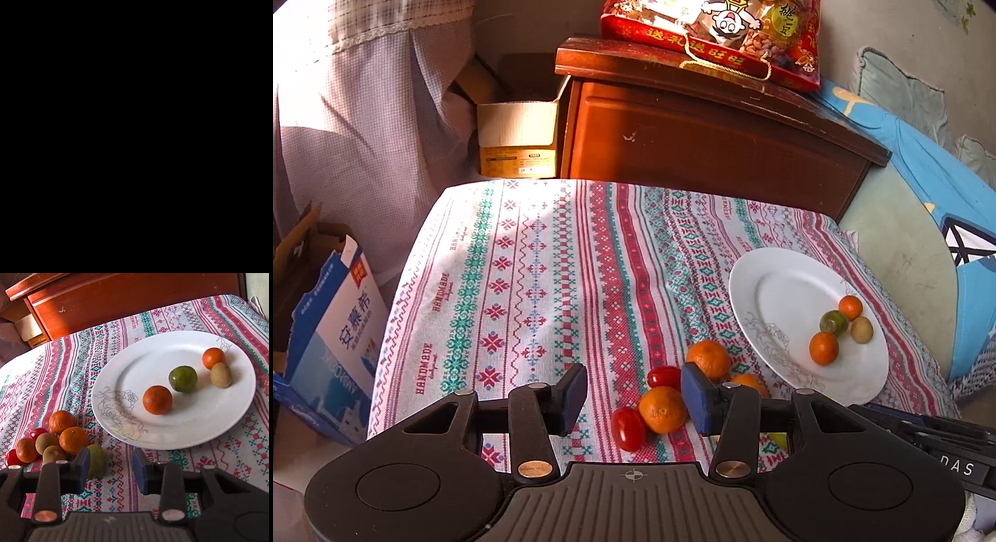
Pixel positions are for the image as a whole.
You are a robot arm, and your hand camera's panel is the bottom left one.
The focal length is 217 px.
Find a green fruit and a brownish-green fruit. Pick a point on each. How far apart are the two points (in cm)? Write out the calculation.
Green fruit: at (98, 461), depth ~ 19.6 cm
Brownish-green fruit: at (221, 375), depth ~ 20.7 cm
Gap in the image plane ~ 15.4 cm
Depth gap = 20.7 - 19.6 = 1.1 cm
Total distance = sqrt(gap in the image plane**2 + depth gap**2) = sqrt(15.4**2 + 1.1**2) = 15.4 cm
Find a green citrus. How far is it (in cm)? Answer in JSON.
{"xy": [182, 378], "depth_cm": 21.8}
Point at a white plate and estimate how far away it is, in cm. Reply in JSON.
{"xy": [130, 369], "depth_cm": 29.6}
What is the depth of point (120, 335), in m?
0.374
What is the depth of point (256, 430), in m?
0.171
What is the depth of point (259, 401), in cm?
18.7
